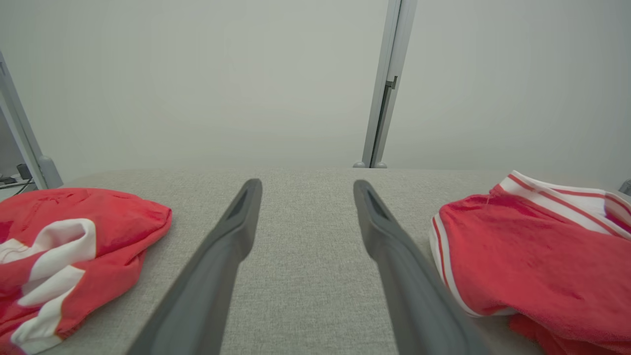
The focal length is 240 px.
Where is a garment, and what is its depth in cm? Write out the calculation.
Pixel: (531, 244)
Edge pixels: (530, 178), (530, 338)
Size in the image = 338 - 178 = 160 px
True size ≈ 12.8 cm
Depth = focal length · true size / size in the image = 240 · 12.8 / 160 = 19.2 cm
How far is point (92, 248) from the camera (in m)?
0.183
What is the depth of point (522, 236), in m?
0.184
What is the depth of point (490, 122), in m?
0.724
